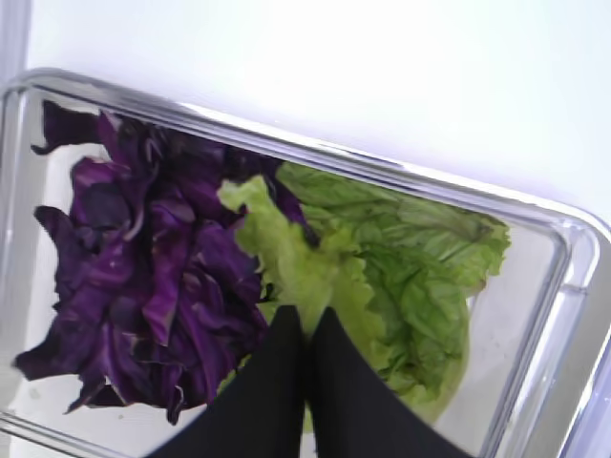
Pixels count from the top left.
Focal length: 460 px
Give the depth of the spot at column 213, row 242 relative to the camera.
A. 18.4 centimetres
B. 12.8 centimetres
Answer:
A
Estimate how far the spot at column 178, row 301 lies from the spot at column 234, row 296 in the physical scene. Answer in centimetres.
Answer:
2.9 centimetres
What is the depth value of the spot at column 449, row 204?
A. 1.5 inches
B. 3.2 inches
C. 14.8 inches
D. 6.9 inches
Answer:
D
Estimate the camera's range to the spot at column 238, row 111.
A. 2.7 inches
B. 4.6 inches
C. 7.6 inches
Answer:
C
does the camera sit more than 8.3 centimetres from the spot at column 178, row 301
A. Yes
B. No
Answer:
A
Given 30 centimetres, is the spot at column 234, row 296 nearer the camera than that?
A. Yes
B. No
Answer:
A
